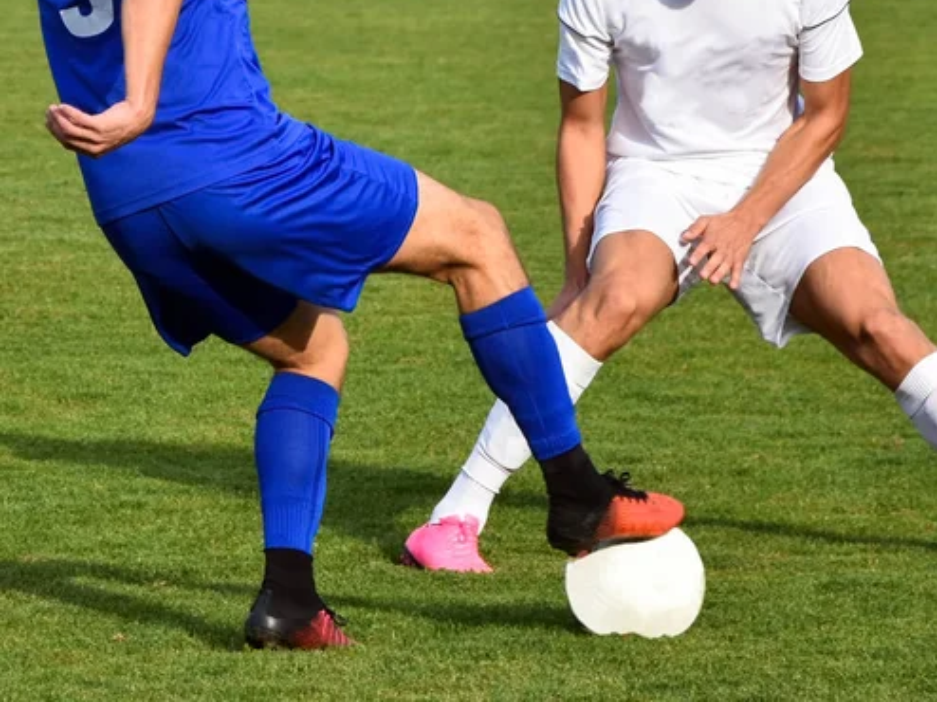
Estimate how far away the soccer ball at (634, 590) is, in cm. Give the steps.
Endpoints: (564, 583), (706, 583)
True span ≈ 31.1 cm
Span in the image = 706 - 564 = 142 px
Focal length ≈ 4630 px
Depth = focal length · true span / span in the image = 4630 · 31.1 / 142 = 1014.0 cm
